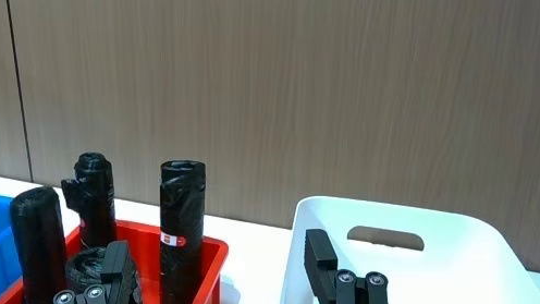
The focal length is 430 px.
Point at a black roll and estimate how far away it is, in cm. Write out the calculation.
Position in the image: (182, 186)
Edge pixels: (161, 238), (201, 238)
Size in the image = 201 - 161 = 40 px
Real size ~ 4.1 cm
Depth = focal length * real size / size in the image = 430 * 4.1 / 40 = 44.1 cm
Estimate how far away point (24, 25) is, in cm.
65.4
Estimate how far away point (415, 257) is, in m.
0.453
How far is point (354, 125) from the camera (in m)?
0.542
